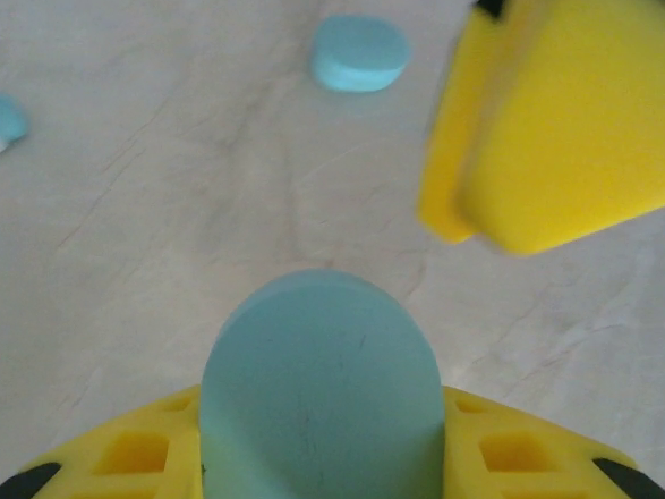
Checking: how far is the smooth matte teal oval case at (x=318, y=403) from my camera right now? I need it in cm. Format: JSON
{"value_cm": 7.0}

Checking: how far is the marbled table at (x=169, y=234) from my camera right now? I need it in cm. Format: JSON
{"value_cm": 20.9}

Checking: how far is point (x=266, y=449) from my camera right now? I need it in cm. Format: JSON
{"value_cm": 6.8}

Checking: how far is point (x=81, y=66) from my camera right now? I need it in cm. Format: JSON
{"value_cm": 22.1}

Checking: how far is point (x=612, y=83) from my camera right now? I need it in cm. Format: JSON
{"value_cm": 5.3}

Checking: how far is point (x=58, y=412) from my camera right now? I need it in cm. Format: JSON
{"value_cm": 17.2}

Say which is more distant from the camera: point (x=520, y=382) or point (x=326, y=294). Format: JSON
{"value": "point (x=520, y=382)"}

